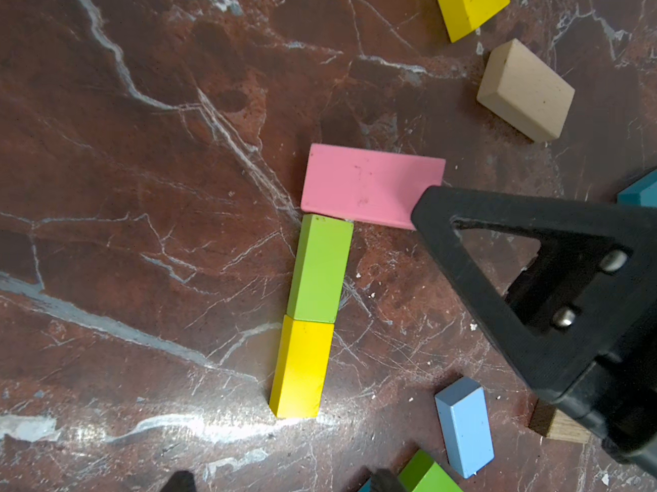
**Estimate the yellow block located at [302, 366]'s real width, not how big it looks in the image.**
28 millimeters

**what's the real distance the pink block located at [370, 183] to the lime green block located at [320, 267]**
44 millimeters

**Please tell me how long the yellow block located at [302, 366] is.**
49 millimeters

